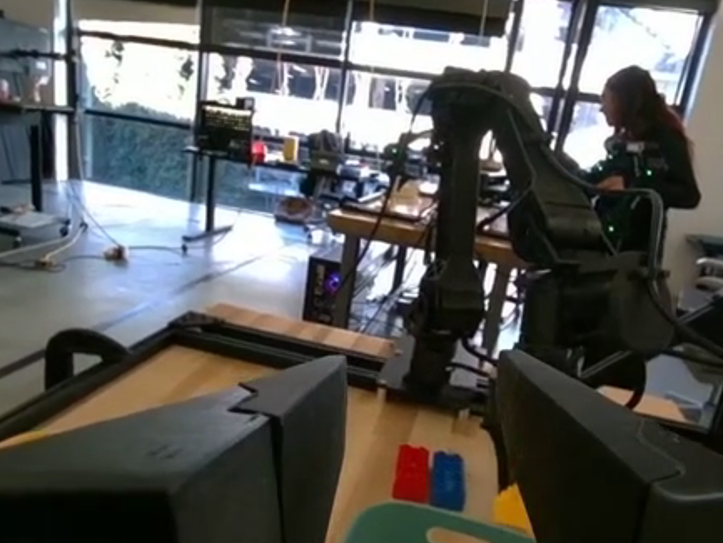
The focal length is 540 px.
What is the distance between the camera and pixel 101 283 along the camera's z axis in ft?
10.841

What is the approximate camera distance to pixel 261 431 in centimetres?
6.5

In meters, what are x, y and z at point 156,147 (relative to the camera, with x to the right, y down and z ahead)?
(-1.814, -1.090, 4.821)

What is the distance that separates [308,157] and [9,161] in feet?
7.155

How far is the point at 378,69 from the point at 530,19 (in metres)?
1.192

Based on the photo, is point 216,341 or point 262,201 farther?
point 262,201

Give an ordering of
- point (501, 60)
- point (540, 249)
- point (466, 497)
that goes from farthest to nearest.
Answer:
1. point (501, 60)
2. point (466, 497)
3. point (540, 249)

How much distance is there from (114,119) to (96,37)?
2.276ft

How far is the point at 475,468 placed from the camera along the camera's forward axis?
1.892ft

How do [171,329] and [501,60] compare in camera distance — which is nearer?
[171,329]

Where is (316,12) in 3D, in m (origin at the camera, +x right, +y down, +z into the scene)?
(-0.361, -2.074, 4.369)

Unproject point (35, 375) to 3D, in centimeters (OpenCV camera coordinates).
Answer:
(-133.5, 42.5, 221.7)

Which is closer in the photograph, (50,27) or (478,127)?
(478,127)

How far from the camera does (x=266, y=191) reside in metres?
4.660

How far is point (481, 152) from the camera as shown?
0.678 meters

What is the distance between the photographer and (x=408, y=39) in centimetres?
426.7

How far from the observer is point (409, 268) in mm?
3071

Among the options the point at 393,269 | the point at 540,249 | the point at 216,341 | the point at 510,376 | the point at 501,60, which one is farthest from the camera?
the point at 501,60

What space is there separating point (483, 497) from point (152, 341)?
47.2cm

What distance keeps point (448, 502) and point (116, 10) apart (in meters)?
5.321

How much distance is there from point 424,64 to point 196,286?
2.458 meters

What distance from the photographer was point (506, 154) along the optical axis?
0.548 meters

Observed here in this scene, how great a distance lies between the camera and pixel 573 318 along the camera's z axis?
1.464 feet
